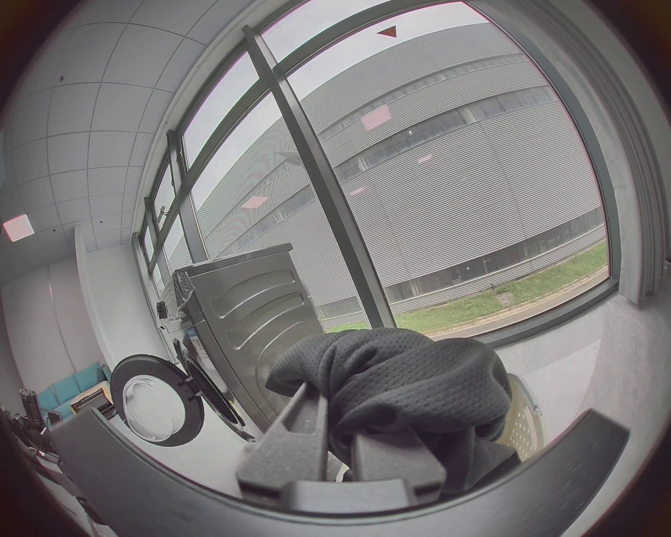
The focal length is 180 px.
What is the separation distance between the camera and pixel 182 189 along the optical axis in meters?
1.482

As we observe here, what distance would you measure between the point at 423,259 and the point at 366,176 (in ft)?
1.597

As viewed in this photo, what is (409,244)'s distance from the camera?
0.828m

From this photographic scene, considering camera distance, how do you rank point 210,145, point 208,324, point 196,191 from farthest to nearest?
point 196,191 → point 210,145 → point 208,324

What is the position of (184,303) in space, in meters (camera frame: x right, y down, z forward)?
(-0.312, 0.074, 0.303)

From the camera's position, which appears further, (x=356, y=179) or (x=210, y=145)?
(x=210, y=145)

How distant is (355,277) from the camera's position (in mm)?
830

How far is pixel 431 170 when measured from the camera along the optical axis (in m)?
0.702

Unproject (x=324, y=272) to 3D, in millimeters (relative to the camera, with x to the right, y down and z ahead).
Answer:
(-69, 28, 1043)

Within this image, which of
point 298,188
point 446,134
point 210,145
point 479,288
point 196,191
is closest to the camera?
point 446,134

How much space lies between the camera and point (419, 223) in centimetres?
78.4

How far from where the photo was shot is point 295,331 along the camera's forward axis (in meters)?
0.536

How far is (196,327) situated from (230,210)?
4.105 feet

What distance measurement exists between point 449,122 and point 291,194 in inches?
35.95

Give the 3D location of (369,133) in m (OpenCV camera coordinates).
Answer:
(0.160, -0.653, 0.751)

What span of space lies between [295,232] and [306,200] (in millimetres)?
201

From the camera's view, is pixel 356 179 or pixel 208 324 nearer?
pixel 208 324

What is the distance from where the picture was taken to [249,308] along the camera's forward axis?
43.1 cm

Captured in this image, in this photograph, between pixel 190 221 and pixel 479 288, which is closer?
pixel 479 288

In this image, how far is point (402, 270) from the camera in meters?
0.874

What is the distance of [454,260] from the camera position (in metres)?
0.761

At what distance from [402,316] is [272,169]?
1.187m

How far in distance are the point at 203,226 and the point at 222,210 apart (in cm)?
41.5
